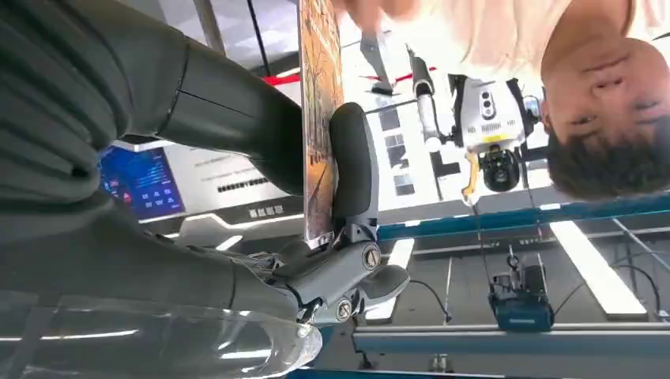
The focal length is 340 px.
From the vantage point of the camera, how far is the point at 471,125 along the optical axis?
5.418 ft

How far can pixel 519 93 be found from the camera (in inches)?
62.62

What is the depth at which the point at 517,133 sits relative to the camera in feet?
5.266

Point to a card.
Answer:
(321, 118)

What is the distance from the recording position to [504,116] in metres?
1.584

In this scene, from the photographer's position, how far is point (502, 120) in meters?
1.588
